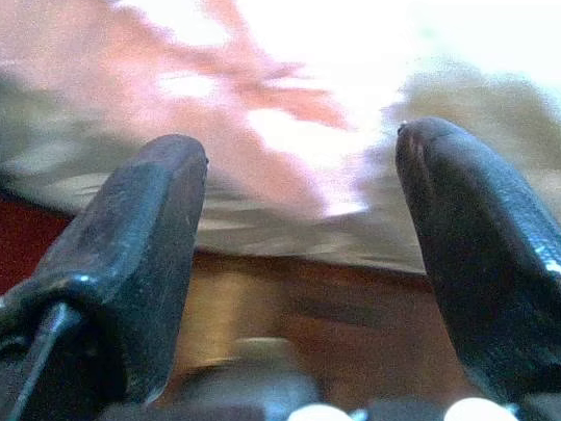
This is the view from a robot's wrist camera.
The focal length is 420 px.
Judging by eye, the spot at pixel column 356, row 26 is 19.2 centimetres from the camera.
Judging by eye, the spot at pixel column 526, row 8 is 21.6 centimetres from the camera.
Judging by eye, the spot at pixel column 201, row 97 is 21.2 centimetres from the camera.
Judging by eye, the spot at pixel column 131, row 41 is 20.2 centimetres from the camera.
Judging by eye, the spot at pixel column 441, row 148 is 7.7 centimetres from the camera.
Judging by eye, the spot at pixel column 480, row 201 is 6.3 centimetres from the camera.
